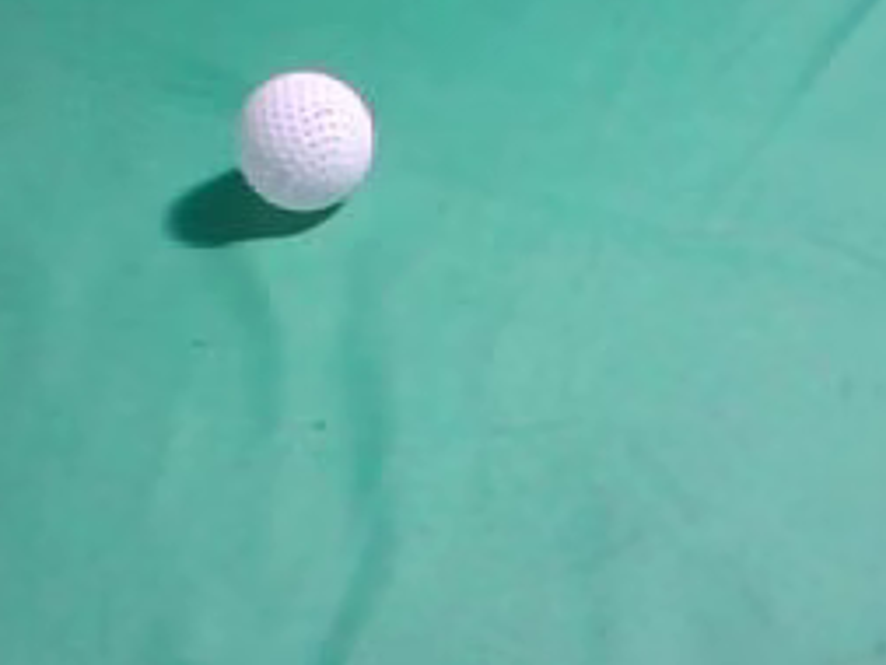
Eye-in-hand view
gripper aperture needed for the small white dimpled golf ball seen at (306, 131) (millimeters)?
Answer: Approx. 38 millimeters
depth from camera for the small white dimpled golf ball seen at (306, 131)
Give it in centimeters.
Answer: Approx. 48.3 centimeters
